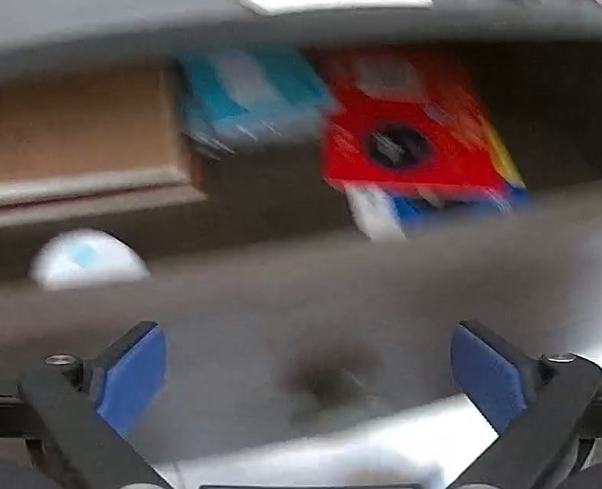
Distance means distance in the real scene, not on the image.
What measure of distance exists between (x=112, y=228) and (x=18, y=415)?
0.301 meters

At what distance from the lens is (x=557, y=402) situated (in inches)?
3.33

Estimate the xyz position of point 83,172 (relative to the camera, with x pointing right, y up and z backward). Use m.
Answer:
(-0.126, 0.040, -0.318)

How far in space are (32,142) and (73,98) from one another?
4.6cm

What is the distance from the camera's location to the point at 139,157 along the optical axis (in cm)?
33.0

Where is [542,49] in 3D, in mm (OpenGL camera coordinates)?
(229, 181, -491)

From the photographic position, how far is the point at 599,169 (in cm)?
45.0

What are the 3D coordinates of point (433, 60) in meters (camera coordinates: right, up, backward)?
(0.120, 0.164, -0.492)

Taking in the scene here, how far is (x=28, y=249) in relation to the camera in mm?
356

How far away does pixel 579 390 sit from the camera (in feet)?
0.286

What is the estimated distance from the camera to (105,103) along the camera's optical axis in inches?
13.98

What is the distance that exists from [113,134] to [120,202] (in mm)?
48

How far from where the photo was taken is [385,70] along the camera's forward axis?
475 millimetres

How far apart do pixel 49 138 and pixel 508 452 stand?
33.2 centimetres

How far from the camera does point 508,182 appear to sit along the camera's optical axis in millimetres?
427

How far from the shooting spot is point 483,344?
125mm
